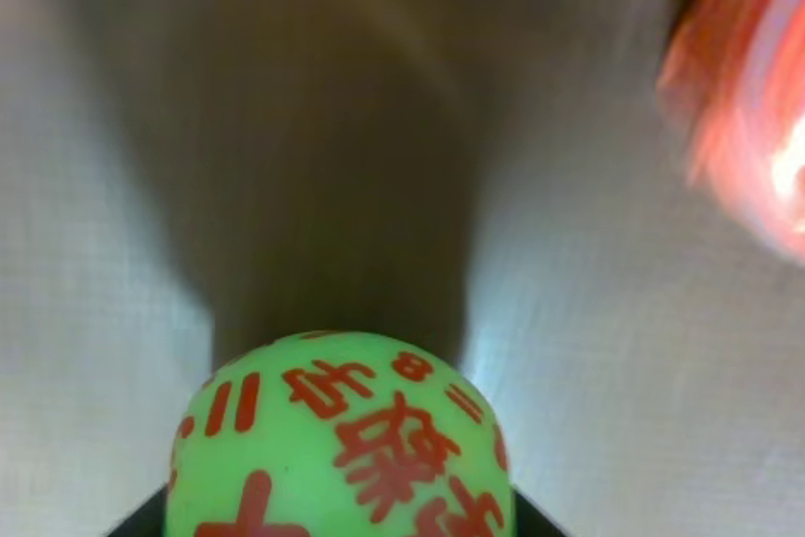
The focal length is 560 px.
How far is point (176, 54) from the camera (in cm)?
7.8
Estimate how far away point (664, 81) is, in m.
0.08
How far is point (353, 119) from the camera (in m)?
0.08
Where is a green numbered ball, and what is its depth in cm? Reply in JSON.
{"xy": [337, 517], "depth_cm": 6.3}
